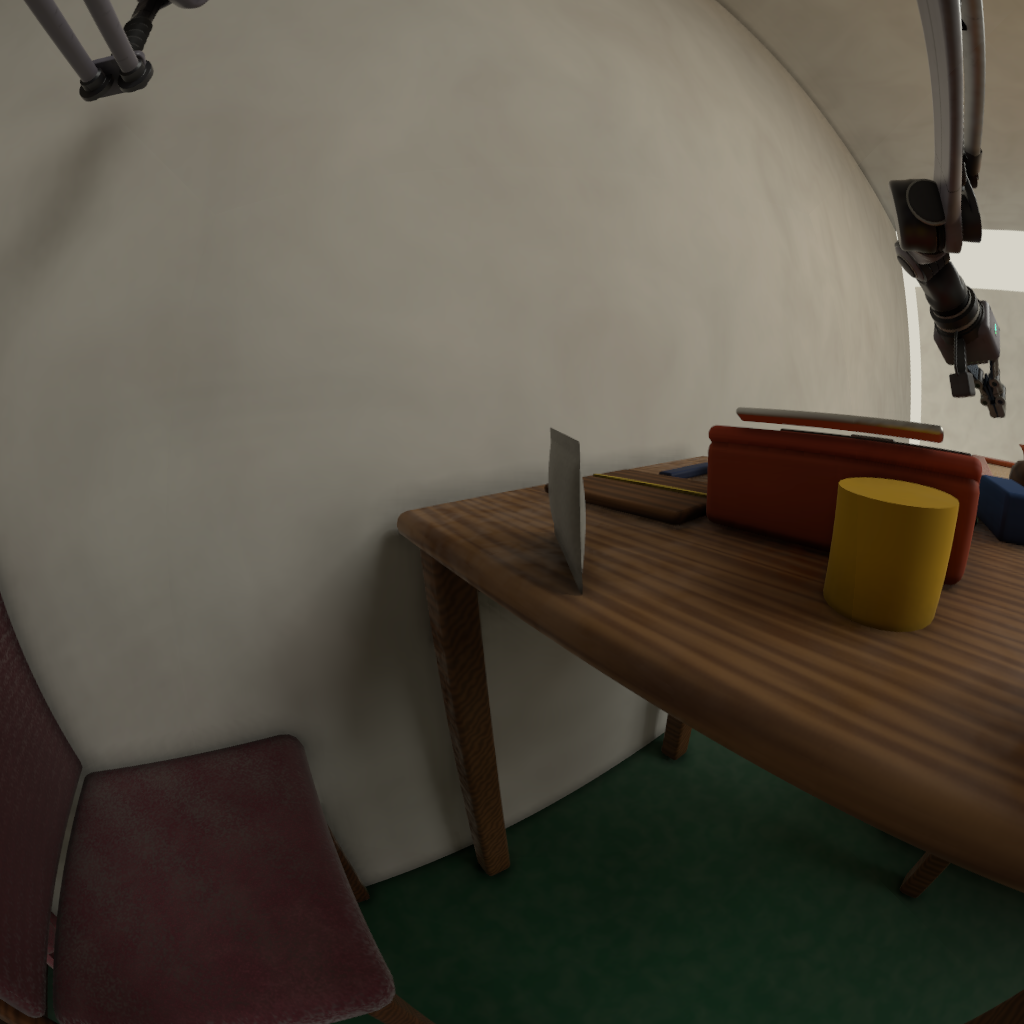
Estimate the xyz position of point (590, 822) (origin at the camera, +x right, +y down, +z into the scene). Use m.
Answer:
(0.180, 0.712, 0.824)

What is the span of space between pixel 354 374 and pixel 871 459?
55.3cm

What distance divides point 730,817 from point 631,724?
0.35 m

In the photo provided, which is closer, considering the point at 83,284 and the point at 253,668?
the point at 83,284

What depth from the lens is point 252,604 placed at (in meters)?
0.49

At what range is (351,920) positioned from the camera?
27.0cm

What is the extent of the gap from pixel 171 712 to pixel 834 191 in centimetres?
296.3

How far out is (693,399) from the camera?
874 millimetres

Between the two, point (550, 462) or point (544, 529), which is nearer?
point (550, 462)

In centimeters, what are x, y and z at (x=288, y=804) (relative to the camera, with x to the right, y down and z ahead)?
(-27.0, 35.4, 40.2)

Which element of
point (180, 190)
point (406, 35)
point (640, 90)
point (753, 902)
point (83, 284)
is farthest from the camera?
point (640, 90)

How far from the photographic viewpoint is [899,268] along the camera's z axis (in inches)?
97.41

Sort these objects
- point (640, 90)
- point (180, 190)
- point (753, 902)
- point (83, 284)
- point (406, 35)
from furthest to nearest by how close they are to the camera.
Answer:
point (640, 90), point (753, 902), point (406, 35), point (180, 190), point (83, 284)

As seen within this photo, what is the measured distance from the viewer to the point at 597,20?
54.9cm

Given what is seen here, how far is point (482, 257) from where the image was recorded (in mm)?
566

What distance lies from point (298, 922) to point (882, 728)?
0.48 meters

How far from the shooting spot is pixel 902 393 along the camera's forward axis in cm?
254.8

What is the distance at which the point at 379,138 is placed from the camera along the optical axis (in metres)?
0.44

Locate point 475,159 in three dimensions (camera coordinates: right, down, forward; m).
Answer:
(-0.056, -0.539, 0.520)

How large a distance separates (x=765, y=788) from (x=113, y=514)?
137.2 cm

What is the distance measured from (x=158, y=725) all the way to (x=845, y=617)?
30.20 inches

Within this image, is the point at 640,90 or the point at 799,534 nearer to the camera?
the point at 799,534

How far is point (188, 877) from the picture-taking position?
262 millimetres
